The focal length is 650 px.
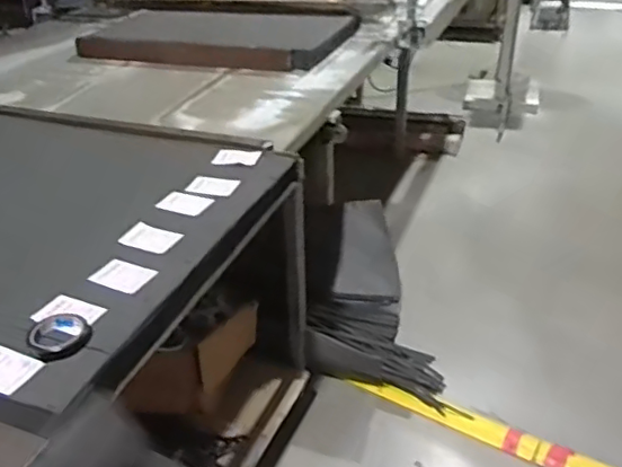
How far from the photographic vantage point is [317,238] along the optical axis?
249.5 cm

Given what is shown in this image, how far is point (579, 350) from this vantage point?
229.9 centimetres

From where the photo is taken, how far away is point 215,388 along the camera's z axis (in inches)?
69.22

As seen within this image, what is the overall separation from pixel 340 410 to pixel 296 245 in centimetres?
55.7

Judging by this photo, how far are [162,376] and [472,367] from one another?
3.589ft

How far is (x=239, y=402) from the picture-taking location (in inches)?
72.48

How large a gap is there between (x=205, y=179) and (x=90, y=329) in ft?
1.817

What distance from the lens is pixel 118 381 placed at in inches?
39.95

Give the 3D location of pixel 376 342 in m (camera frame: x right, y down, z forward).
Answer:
(0.219, 0.367, 2.212)

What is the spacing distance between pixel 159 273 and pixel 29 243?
973 millimetres

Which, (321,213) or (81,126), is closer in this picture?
(81,126)

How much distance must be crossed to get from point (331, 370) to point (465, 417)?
0.414 m

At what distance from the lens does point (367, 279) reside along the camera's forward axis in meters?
2.353

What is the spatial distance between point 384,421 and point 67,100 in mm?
1486

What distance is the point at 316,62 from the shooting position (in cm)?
227.5

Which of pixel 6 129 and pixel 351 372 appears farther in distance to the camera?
pixel 351 372

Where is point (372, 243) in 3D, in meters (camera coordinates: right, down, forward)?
(0.213, 0.035, 2.325)

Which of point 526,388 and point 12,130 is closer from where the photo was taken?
point 12,130

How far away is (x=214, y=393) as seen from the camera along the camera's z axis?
5.738 ft

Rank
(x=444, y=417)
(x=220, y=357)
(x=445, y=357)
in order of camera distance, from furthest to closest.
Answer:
1. (x=445, y=357)
2. (x=444, y=417)
3. (x=220, y=357)

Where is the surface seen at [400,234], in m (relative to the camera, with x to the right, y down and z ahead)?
(0.386, 0.004, 2.895)

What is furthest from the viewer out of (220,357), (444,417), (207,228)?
(444,417)

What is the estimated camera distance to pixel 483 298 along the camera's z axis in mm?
2548
